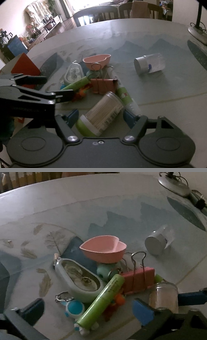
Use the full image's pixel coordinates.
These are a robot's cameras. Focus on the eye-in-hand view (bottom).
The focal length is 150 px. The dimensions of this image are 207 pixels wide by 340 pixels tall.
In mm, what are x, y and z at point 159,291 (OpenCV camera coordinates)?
(79, 47, 192)

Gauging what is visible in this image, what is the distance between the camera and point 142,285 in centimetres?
21.4

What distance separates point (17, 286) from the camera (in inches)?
7.59

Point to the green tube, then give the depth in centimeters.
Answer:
(102,301), 16.8 centimeters

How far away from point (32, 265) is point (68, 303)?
0.096 metres

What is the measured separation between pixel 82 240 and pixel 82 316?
0.154 m

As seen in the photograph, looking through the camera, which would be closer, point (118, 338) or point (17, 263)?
point (118, 338)

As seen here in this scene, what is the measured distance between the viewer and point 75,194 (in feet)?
1.259

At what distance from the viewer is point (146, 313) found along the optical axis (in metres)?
0.110

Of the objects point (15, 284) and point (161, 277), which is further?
point (161, 277)

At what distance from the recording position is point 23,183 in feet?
4.280

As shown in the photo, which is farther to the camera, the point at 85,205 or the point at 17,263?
the point at 85,205

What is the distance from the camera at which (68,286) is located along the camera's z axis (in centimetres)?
18.2

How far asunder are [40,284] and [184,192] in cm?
65.9

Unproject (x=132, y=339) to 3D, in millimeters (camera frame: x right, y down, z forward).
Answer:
(14, 38, 60)

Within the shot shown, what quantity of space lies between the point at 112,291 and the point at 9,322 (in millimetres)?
128

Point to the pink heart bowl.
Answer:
(104, 248)

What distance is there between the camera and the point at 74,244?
0.265 meters

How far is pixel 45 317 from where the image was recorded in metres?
0.173
